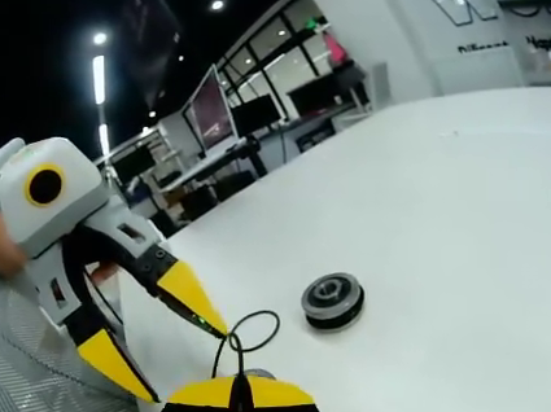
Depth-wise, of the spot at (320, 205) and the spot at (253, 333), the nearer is the spot at (253, 333).
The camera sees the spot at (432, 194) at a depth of 27.0 cm.
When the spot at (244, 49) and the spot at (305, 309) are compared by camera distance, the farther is the spot at (244, 49).
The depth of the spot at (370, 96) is 216.5 cm.
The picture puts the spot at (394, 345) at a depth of 13.3 cm.
